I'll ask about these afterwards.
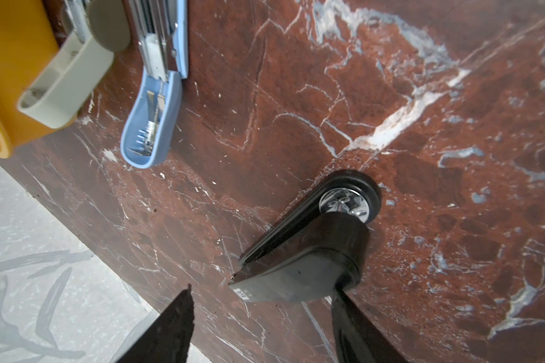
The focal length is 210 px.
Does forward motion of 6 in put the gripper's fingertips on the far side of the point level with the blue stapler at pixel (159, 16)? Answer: Yes.
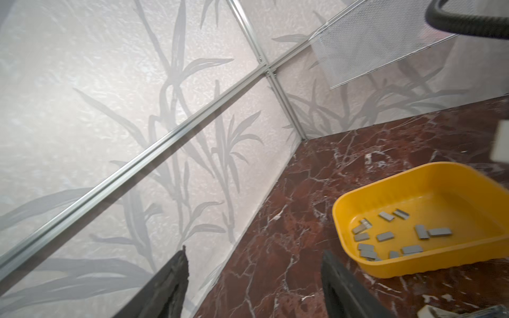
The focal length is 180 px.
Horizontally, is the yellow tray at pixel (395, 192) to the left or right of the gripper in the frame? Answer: right
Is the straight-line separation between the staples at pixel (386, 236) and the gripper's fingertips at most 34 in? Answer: Yes.
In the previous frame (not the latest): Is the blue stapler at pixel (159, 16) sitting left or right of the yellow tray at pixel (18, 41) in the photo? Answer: right
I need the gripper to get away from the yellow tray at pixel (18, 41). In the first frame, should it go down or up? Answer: down
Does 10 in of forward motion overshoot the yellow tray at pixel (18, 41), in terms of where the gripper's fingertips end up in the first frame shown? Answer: Yes.
